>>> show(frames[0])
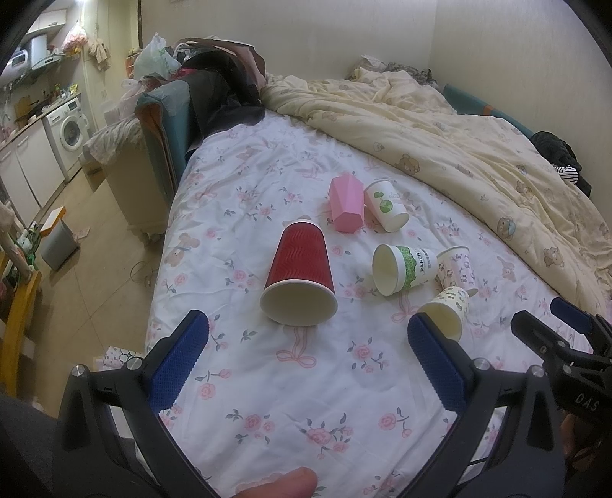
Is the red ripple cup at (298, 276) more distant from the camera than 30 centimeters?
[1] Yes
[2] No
[2] No
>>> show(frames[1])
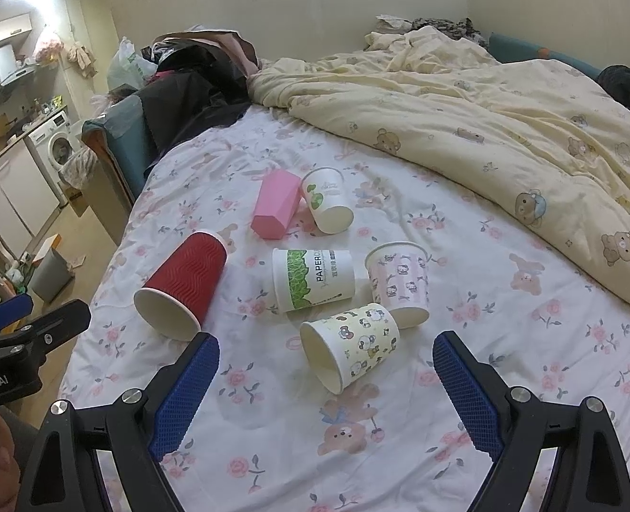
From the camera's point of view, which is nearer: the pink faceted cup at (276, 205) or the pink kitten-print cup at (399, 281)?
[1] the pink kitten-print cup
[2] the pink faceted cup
[1] the pink kitten-print cup
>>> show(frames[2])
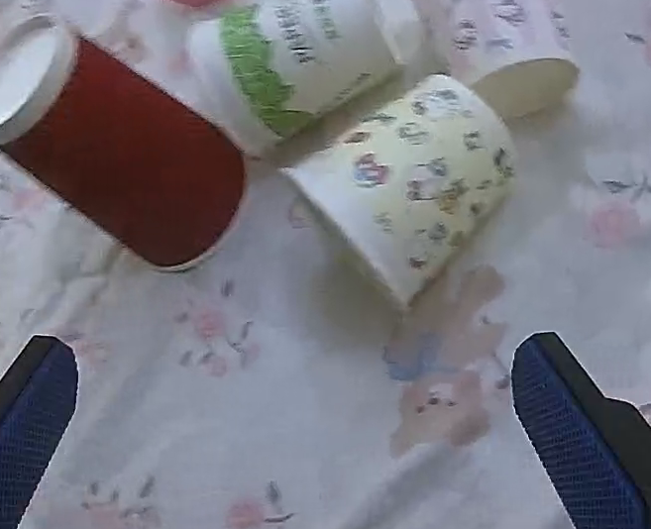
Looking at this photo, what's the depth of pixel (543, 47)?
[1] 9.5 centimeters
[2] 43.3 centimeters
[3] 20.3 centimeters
[3] 20.3 centimeters
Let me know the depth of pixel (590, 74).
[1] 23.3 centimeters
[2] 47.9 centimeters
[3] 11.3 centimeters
[1] 23.3 centimeters
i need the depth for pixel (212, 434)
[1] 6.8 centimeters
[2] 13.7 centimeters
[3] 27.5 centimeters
[3] 27.5 centimeters
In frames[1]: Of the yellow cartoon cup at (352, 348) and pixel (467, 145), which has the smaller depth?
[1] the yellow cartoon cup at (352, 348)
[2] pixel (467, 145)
[1] the yellow cartoon cup at (352, 348)
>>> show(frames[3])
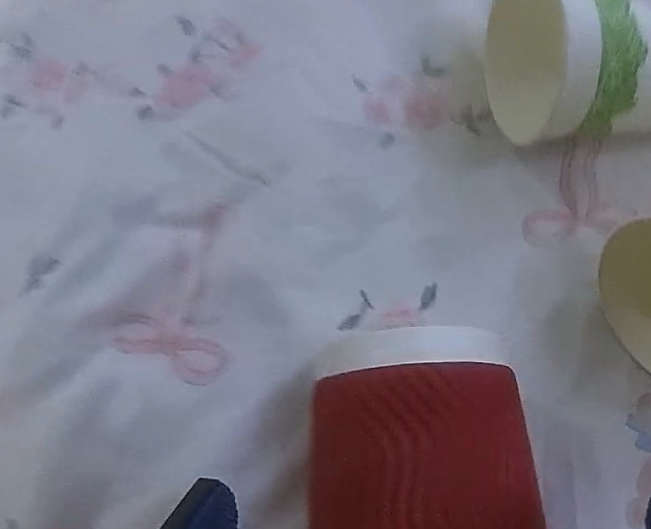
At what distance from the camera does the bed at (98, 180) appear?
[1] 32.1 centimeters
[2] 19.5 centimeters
[2] 19.5 centimeters
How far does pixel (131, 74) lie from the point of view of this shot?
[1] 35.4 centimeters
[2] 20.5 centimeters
[2] 20.5 centimeters
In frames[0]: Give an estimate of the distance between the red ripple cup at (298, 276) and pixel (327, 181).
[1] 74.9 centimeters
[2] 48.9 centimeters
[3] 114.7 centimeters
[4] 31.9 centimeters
[4] 31.9 centimeters
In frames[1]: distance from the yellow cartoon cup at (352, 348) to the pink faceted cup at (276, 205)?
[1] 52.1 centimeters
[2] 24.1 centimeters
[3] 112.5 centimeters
[2] 24.1 centimeters
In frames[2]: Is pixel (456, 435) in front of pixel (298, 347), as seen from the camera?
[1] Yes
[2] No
[1] Yes
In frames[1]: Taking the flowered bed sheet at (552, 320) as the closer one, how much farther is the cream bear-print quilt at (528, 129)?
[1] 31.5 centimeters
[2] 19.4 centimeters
[2] 19.4 centimeters
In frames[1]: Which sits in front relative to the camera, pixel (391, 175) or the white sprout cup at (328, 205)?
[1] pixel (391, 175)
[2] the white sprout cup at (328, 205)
[2] the white sprout cup at (328, 205)
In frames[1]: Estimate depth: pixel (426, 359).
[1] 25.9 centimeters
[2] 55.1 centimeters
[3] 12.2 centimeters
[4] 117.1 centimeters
[1] 25.9 centimeters
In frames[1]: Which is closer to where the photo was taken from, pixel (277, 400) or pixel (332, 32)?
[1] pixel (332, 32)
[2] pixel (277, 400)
[2] pixel (277, 400)
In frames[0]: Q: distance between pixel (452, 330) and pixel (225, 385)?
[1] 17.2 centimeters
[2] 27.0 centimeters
[2] 27.0 centimeters
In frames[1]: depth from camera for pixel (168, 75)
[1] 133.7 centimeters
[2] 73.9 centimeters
[2] 73.9 centimeters
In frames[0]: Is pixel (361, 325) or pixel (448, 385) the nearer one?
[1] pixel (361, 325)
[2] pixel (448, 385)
[2] pixel (448, 385)
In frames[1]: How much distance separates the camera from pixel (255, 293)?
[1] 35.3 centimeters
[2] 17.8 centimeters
[1] 35.3 centimeters
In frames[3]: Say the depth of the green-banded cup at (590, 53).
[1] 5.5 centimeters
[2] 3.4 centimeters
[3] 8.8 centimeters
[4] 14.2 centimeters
[4] 14.2 centimeters
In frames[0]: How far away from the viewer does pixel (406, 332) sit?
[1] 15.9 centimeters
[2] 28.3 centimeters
[2] 28.3 centimeters
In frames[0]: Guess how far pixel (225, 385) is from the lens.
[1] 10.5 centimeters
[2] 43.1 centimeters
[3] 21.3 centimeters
[3] 21.3 centimeters
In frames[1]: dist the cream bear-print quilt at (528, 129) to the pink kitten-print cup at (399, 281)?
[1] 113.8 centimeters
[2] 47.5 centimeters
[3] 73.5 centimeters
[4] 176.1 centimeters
[2] 47.5 centimeters
